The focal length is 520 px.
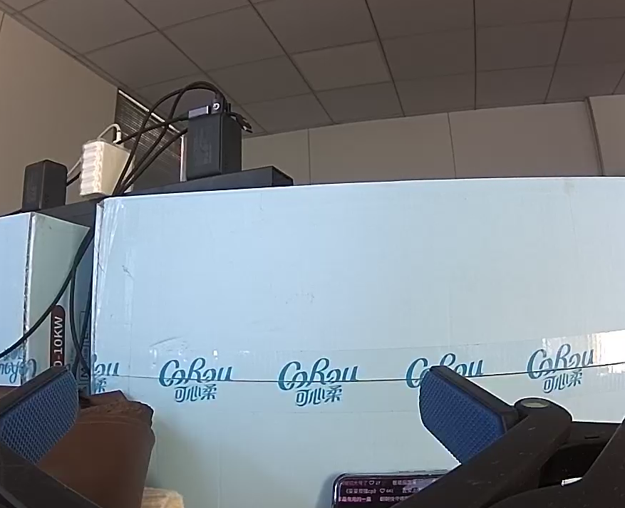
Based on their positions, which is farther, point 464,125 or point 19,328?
point 464,125

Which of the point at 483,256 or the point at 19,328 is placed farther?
the point at 19,328

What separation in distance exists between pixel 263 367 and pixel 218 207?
0.121 m

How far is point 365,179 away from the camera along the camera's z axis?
4.200 m

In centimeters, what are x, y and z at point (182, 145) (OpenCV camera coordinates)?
(-12.1, -10.2, 48.3)

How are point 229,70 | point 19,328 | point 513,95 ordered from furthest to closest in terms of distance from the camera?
point 513,95, point 229,70, point 19,328

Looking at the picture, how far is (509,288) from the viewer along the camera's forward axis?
357mm

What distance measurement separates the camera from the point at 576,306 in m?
0.349

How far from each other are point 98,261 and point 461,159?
3.936 meters

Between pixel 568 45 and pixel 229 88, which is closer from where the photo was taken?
pixel 568 45

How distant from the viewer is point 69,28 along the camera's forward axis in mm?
2687

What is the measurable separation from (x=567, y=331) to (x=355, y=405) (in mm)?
160

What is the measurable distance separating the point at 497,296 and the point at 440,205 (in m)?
0.076

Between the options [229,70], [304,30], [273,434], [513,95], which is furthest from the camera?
[513,95]

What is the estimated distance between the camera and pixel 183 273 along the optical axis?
1.245ft

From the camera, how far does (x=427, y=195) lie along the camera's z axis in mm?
374

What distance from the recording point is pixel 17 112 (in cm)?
253.5

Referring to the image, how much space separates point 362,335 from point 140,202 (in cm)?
19.3

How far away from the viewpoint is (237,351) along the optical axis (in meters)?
0.366

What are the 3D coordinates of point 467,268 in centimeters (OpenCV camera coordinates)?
(10.9, 1.0, 36.2)

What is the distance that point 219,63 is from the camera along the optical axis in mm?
3284

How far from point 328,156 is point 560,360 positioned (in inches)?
160.15

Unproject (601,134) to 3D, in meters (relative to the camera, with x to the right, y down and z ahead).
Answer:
(2.287, -0.905, 3.648)
